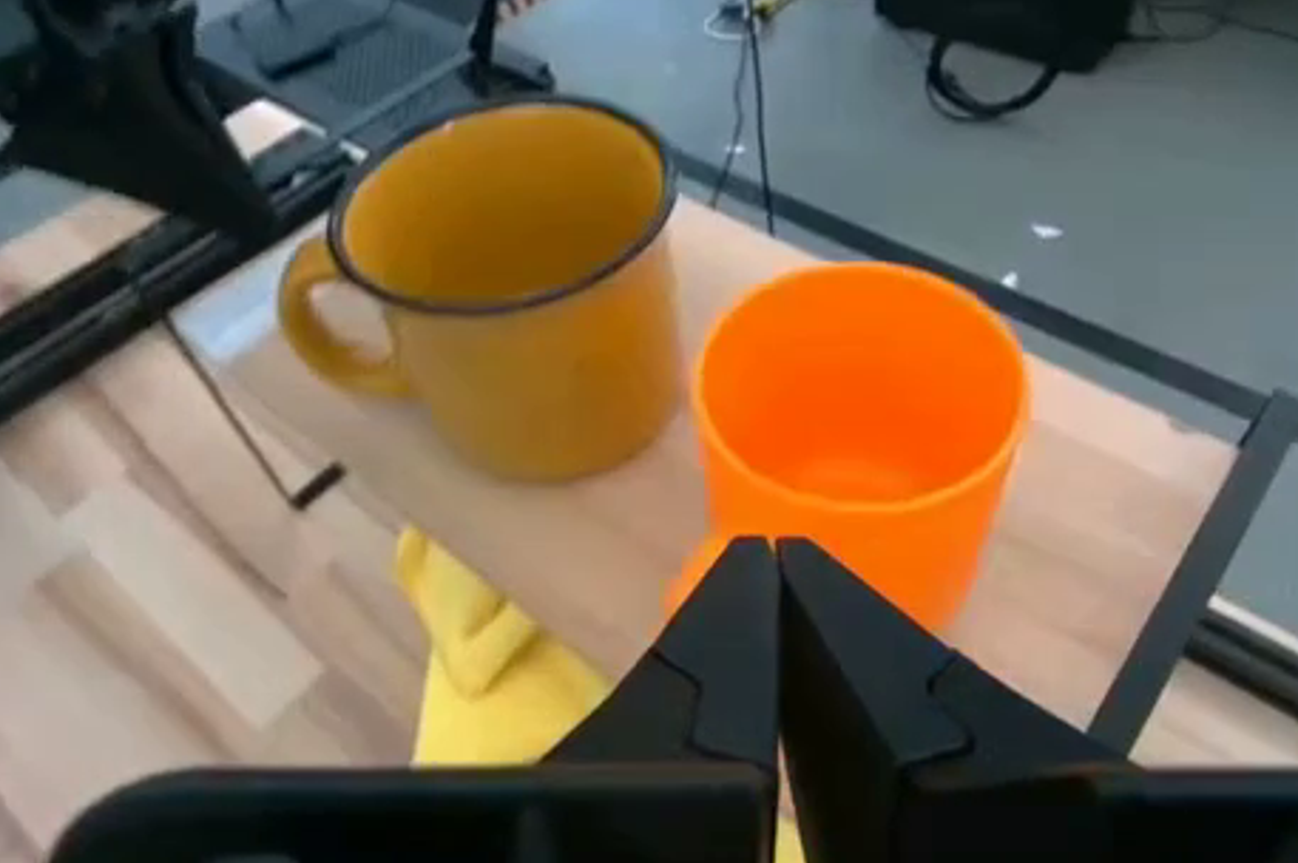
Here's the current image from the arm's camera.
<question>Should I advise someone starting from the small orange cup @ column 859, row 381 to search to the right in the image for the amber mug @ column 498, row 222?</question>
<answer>no</answer>
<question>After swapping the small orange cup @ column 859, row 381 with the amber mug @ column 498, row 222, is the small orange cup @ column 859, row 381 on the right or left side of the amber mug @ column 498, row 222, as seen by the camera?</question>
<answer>left</answer>
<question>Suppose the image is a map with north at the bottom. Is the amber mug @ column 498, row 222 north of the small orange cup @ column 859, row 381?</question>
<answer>no</answer>
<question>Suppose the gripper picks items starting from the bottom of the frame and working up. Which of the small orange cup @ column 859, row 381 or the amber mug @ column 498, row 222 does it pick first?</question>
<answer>the small orange cup</answer>
